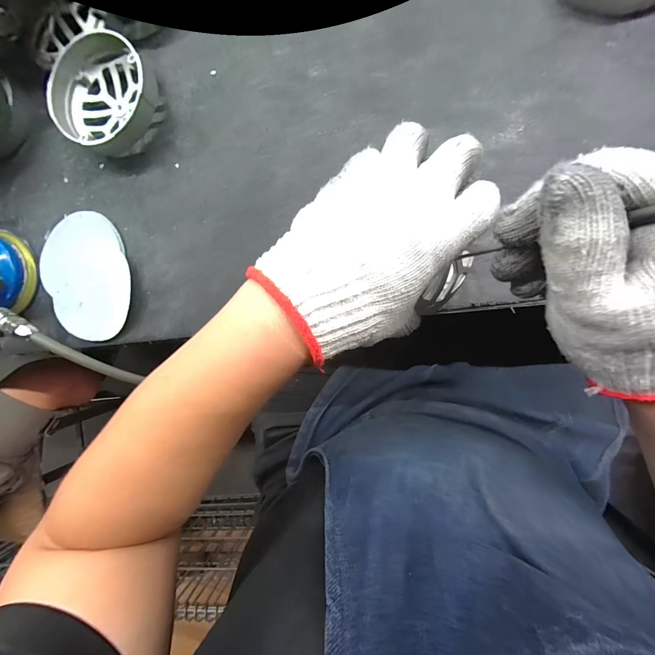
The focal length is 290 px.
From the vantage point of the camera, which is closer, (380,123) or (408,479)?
(408,479)

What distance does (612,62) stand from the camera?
0.887 ft

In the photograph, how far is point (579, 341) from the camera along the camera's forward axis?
0.513 feet

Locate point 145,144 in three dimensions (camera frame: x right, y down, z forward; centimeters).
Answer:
(-22.2, -22.2, 35.8)

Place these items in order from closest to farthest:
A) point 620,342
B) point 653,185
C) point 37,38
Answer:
point 653,185 → point 620,342 → point 37,38

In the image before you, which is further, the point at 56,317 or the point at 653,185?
the point at 56,317

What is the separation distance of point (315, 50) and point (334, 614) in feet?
1.558

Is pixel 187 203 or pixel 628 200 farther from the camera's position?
pixel 187 203

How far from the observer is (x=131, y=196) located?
1.190ft

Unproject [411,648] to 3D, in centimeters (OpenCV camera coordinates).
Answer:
(3.9, 15.0, 13.8)

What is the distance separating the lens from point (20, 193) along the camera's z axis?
1.298 ft

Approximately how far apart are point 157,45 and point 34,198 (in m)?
0.251

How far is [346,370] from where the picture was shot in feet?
1.377

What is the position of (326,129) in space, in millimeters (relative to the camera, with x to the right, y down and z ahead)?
(-1, -214, 319)

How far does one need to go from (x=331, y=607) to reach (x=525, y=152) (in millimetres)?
389

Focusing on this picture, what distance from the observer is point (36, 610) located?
0.528ft

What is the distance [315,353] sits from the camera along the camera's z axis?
162 mm

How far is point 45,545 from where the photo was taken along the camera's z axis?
0.184 m

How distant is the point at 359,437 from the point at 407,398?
9.7cm

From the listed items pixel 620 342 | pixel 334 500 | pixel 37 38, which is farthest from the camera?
pixel 37 38

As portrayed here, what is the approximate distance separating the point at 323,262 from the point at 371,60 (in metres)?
0.284

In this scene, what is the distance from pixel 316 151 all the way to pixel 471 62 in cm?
17.2

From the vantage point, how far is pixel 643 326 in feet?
0.427
